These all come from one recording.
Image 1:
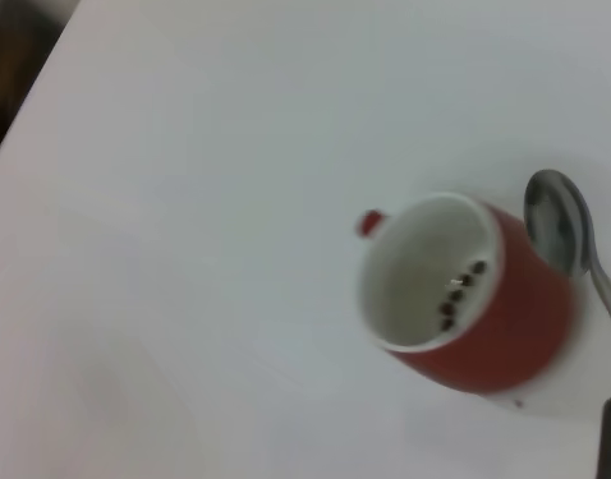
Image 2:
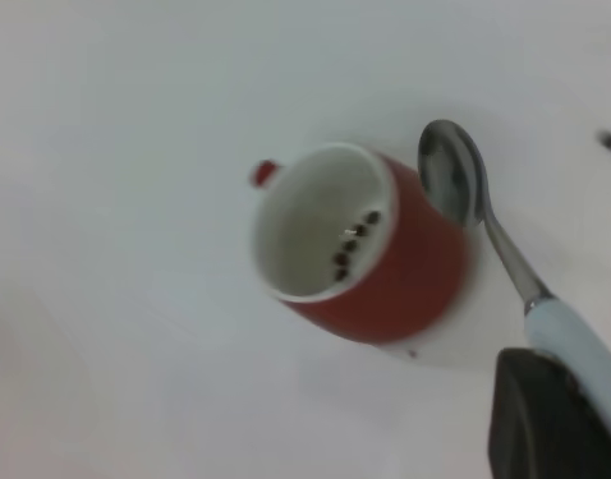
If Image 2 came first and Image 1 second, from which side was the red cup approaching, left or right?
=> left
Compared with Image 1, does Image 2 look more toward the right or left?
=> right
